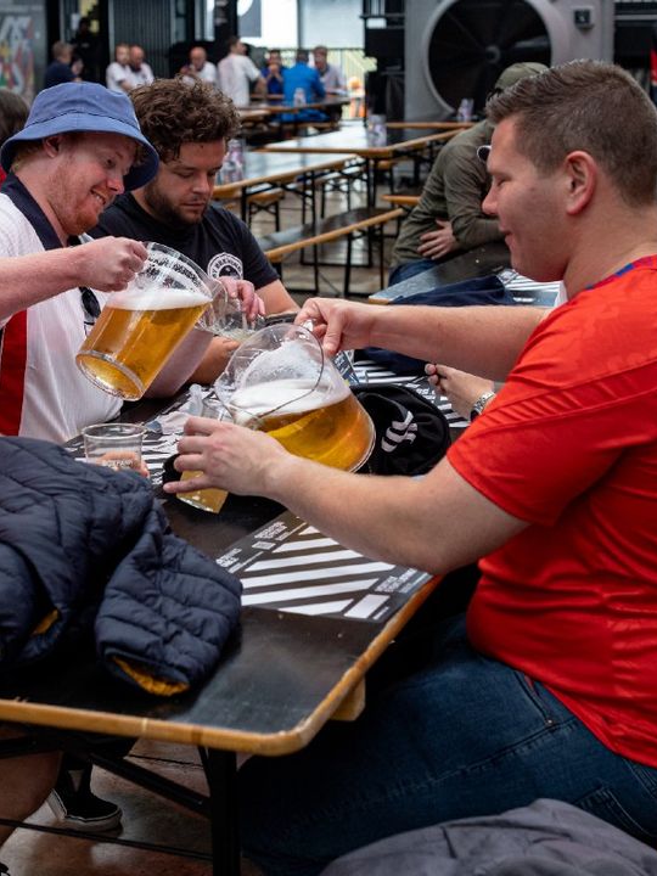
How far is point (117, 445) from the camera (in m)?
2.494
